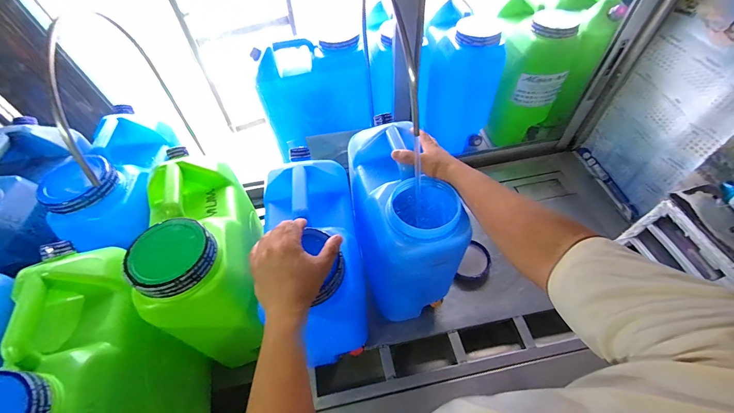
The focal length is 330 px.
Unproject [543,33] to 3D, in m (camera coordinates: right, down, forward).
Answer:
(0.457, -0.447, 0.843)

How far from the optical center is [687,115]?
764 mm

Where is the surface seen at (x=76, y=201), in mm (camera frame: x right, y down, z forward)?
(-508, -9, 568)

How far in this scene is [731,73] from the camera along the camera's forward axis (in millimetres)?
669

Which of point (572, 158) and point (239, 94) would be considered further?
point (239, 94)

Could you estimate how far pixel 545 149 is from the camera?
42.34 inches

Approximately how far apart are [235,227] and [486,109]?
861 millimetres

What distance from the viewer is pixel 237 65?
3.947 feet

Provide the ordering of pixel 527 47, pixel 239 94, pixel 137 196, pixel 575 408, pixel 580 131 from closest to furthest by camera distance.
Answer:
pixel 575 408 → pixel 137 196 → pixel 527 47 → pixel 580 131 → pixel 239 94

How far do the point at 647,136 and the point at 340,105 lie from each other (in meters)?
0.835

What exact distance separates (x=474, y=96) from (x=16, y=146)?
112.2 centimetres

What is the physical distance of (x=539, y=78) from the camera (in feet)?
3.022

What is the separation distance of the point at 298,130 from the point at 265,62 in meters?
0.203

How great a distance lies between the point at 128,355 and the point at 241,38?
1.074 metres

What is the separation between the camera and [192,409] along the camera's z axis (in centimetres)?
62.4

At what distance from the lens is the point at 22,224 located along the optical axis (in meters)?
0.605

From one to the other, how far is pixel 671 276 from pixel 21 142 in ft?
3.540

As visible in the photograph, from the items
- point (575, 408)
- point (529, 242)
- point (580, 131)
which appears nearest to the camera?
point (575, 408)

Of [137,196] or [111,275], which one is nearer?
[111,275]

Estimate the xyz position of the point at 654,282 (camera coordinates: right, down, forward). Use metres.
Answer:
(0.251, 0.066, 0.284)

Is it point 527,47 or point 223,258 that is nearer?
point 223,258

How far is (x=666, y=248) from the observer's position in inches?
27.48

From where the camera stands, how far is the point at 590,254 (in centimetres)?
34.4
